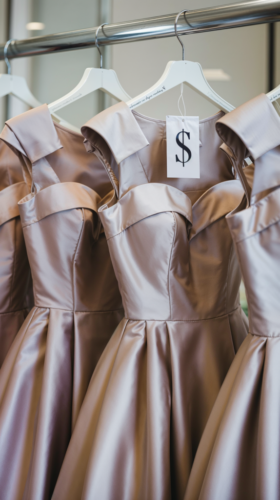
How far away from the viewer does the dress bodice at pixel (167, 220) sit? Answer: 94.4 centimetres
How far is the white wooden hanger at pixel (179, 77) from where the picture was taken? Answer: 105.2 centimetres
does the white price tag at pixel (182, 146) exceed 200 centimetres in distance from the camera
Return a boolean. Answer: false
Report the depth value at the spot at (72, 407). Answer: 103.1 centimetres
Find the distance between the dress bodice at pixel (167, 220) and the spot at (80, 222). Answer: 18.6 centimetres
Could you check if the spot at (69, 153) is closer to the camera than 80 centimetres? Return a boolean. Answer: false
